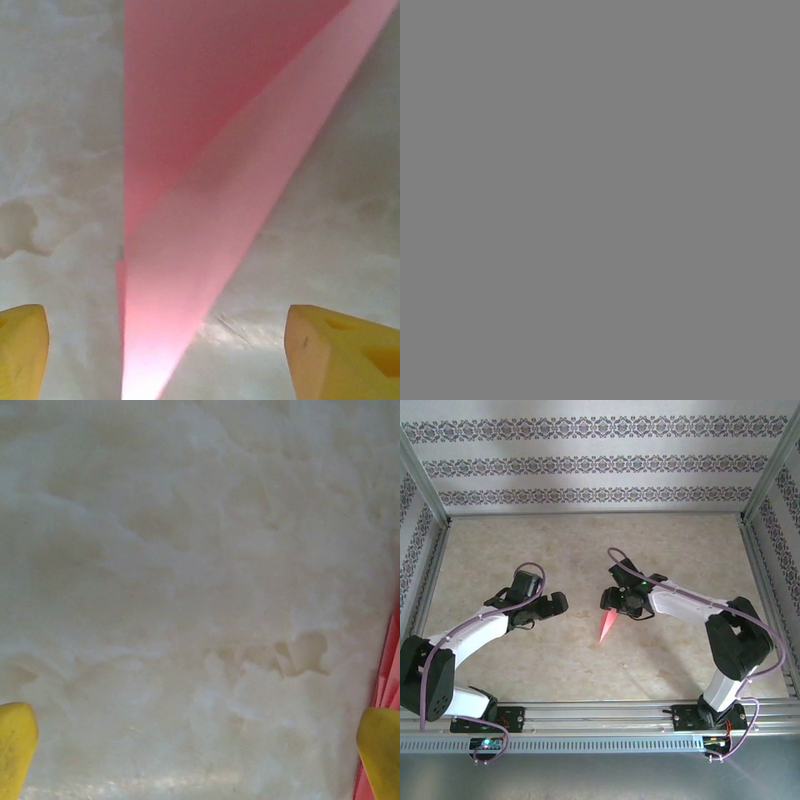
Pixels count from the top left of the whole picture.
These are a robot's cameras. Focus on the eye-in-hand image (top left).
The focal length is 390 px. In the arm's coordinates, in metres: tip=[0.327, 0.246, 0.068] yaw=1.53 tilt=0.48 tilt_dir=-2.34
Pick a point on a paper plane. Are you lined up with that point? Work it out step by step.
Paper plane: pixel (184, 186)
Spot straight below the gripper: (219, 253)
Gap right in the picture ≈ -0.013 m
Gap up in the picture ≈ 0.025 m
Picture right, in the arm's axes = (cos(yaw), sin(yaw)) = (cos(1.53), sin(1.53)) = (0.041, 0.999)
Picture up, in the arm's axes = (-sin(yaw), cos(yaw)) = (-0.999, 0.041)
Move = gap right * picture right + gap up * picture up = -0.013 * (0.041, 0.999) + 0.025 * (-0.999, 0.041) = (-0.026, -0.012) m
Target = tip + move = (0.327, 0.246) + (-0.026, -0.012) = (0.301, 0.234) m
Distance to move = sqrt((-0.026)^2 + (-0.012)^2) = 0.029 m
Lined up (within 0.02 m)? 0.029 >= 0.02, so no
